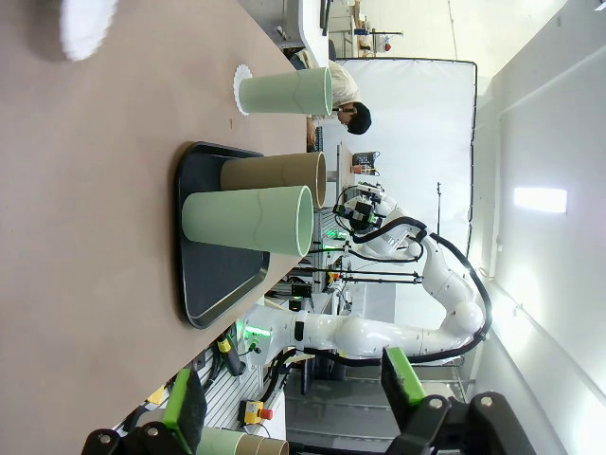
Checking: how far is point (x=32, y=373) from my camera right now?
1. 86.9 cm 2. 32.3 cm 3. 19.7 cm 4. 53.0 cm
3
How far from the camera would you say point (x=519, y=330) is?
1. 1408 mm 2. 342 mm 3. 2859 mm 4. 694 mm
3
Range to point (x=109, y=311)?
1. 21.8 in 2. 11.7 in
2
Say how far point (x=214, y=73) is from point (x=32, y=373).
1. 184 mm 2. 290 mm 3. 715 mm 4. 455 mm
4
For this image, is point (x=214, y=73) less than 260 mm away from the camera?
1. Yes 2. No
2
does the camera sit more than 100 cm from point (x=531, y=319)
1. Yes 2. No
1
